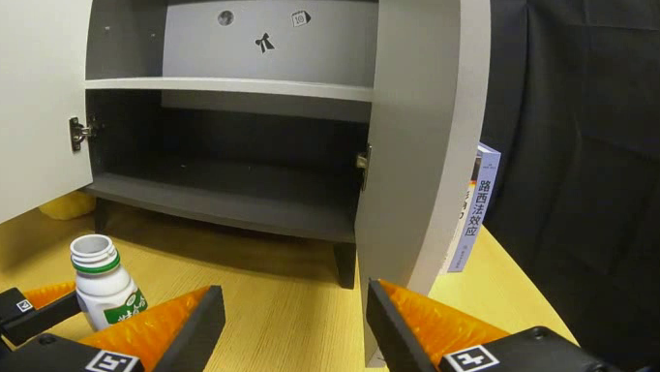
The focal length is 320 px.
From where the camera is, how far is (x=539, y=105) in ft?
2.711

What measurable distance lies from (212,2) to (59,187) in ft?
1.752

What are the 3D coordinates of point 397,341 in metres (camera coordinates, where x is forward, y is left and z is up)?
(0.105, -0.028, -0.069)

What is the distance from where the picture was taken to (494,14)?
779mm

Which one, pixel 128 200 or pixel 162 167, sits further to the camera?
pixel 162 167

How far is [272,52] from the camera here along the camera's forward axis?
0.575 m

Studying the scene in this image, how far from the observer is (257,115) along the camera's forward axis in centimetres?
63.1

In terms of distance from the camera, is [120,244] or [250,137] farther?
[250,137]

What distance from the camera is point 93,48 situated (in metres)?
0.361

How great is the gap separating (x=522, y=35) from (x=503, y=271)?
0.865 m

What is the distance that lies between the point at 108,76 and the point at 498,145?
3.718ft

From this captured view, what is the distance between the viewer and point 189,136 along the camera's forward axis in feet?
2.157

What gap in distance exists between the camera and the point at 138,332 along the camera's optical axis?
0.298 feet

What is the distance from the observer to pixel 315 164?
0.669m

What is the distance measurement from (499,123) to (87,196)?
3.998 ft

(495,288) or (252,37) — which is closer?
(495,288)

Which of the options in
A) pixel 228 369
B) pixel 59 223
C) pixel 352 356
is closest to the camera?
pixel 228 369

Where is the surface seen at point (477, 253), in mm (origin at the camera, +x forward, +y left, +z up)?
(590, -313, -166)

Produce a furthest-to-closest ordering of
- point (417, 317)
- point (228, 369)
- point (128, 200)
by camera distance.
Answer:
1. point (128, 200)
2. point (228, 369)
3. point (417, 317)

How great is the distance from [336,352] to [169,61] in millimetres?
725

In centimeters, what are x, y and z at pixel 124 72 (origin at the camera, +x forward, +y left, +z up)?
(46.7, 39.9, 24.5)

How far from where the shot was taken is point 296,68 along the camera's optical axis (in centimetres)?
58.7

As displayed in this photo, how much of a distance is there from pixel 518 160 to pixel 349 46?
758 millimetres
